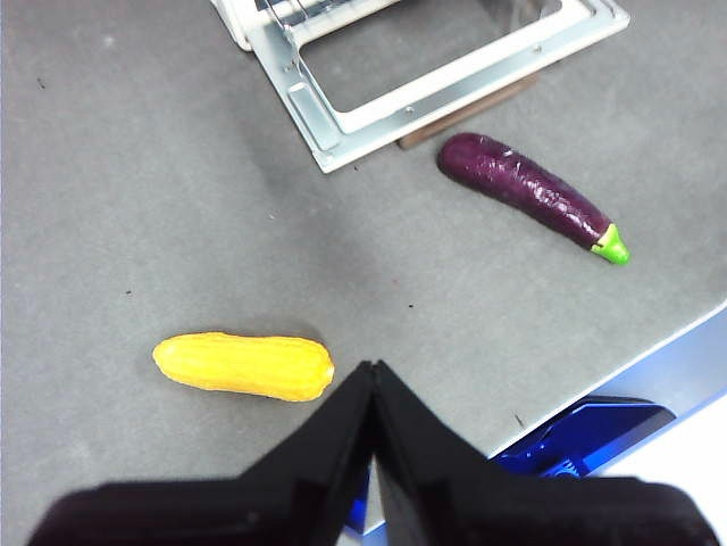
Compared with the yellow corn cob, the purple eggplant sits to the right in the photo.
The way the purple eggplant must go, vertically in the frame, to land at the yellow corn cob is down.
